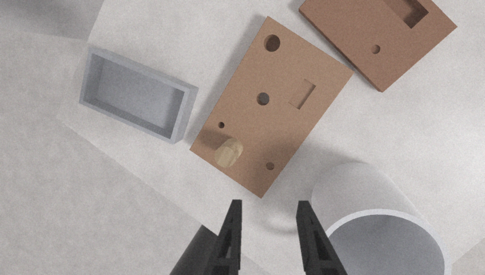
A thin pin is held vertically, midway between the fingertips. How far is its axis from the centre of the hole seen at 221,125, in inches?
2.9 inches
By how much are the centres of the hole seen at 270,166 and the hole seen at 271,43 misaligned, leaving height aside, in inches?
5.2 inches
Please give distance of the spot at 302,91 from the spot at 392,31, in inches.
3.9 inches
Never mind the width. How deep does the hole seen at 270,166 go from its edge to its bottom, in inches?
0.2 inches
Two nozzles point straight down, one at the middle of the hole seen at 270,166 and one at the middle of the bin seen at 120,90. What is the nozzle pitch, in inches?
7.1 inches
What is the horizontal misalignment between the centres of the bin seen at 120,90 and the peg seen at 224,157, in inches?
5.2 inches
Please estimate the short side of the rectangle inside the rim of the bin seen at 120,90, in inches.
2.3 inches
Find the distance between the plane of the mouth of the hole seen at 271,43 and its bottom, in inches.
0.8 inches
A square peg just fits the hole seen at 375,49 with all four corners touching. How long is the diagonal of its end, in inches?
0.3 inches
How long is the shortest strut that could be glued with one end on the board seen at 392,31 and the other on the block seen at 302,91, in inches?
0.2 inches
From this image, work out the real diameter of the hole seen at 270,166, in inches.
0.4 inches
